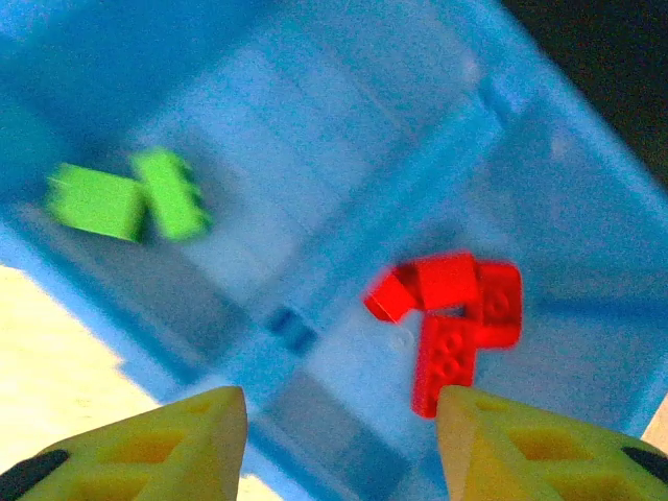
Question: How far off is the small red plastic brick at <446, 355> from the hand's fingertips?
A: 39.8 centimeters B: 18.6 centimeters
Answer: B

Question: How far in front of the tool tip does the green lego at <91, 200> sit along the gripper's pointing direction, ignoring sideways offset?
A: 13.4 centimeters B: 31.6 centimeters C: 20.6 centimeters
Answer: A

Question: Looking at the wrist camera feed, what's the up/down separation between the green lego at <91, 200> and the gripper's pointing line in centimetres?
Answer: 0.4 centimeters up

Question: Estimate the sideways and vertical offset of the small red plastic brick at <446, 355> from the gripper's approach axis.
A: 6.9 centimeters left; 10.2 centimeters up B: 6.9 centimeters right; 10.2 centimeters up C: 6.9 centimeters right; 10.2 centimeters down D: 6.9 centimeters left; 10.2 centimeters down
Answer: C

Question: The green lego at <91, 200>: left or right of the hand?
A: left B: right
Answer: A

